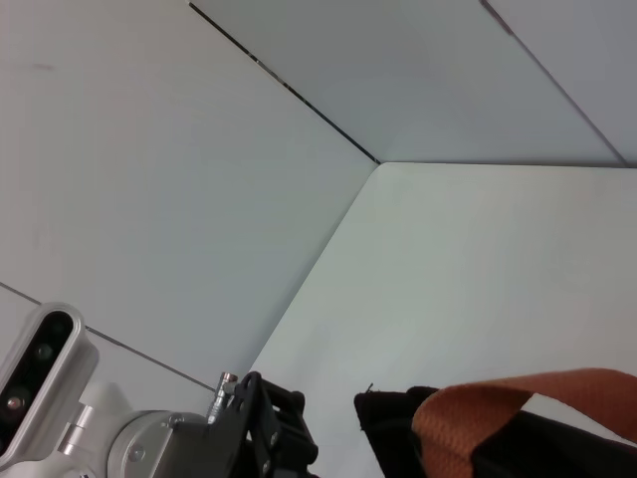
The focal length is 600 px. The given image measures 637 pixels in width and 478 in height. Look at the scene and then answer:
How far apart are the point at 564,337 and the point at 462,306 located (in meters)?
0.123

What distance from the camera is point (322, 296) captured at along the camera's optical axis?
0.806 meters

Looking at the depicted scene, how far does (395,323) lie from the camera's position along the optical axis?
0.658 m

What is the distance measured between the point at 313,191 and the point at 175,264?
0.217 meters

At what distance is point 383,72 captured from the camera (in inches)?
24.71

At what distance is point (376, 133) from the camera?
79.1 centimetres

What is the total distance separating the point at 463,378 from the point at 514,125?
24.5cm

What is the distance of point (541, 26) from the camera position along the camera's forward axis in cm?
43.5

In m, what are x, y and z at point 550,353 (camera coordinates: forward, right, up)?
(0.486, 0.180, -0.090)

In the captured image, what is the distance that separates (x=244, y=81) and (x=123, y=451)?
1.847 ft

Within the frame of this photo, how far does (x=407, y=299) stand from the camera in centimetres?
66.5

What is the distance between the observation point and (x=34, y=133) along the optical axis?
69.2cm

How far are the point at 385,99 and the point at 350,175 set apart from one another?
0.214m

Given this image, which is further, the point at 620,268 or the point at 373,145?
the point at 373,145

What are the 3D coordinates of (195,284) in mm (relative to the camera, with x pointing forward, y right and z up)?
(810, -174, -58)

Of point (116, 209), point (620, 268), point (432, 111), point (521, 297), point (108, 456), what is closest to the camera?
point (108, 456)

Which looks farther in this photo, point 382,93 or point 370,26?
point 382,93

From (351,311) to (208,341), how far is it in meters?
0.223

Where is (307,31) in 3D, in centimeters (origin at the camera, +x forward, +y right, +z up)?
(64.1, -1.9, 22.2)

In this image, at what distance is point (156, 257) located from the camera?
0.781m

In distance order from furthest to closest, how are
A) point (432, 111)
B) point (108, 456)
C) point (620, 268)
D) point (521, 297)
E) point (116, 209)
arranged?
point (116, 209) > point (432, 111) > point (521, 297) > point (620, 268) > point (108, 456)

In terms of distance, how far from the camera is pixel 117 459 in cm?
32.9
